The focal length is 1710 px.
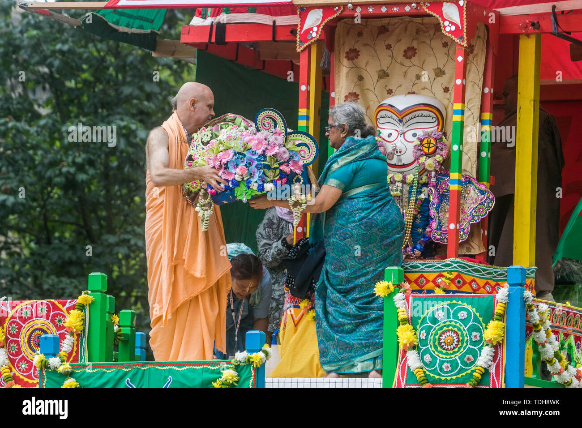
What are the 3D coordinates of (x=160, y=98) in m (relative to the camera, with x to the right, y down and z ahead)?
(-2.16, -1.92, 28.38)

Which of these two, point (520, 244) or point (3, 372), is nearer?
point (3, 372)

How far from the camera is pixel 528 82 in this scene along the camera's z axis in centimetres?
1443

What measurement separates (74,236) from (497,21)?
47.8 ft

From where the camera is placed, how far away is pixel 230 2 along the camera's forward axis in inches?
566

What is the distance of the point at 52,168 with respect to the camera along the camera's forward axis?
26.6 m

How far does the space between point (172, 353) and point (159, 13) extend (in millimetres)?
7229

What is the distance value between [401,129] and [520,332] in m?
4.37

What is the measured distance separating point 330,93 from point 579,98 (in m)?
5.61

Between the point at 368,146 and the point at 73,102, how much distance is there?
15953 millimetres

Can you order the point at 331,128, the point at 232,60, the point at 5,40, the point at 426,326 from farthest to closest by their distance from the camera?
1. the point at 5,40
2. the point at 232,60
3. the point at 331,128
4. the point at 426,326

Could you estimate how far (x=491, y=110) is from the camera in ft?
47.4

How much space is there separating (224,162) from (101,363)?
2261 mm

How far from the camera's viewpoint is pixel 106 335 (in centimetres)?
1194

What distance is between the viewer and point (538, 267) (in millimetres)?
15784

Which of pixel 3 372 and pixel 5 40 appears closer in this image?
pixel 3 372

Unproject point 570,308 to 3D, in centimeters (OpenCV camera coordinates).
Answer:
(210, 71, 1285)

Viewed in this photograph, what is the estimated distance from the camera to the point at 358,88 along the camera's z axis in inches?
615

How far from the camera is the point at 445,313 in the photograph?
10970 millimetres

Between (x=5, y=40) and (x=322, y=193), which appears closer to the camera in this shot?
(x=322, y=193)

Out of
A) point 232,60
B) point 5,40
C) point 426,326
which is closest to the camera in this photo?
point 426,326

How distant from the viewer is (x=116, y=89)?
28.0 meters
